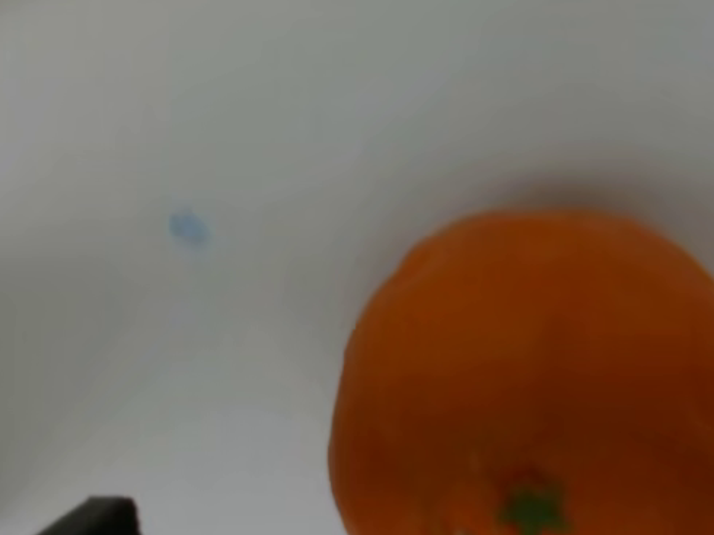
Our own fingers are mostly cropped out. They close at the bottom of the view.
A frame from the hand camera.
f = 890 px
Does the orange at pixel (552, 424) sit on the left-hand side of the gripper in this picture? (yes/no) no
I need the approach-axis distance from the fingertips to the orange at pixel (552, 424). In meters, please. 0.015 meters forward.
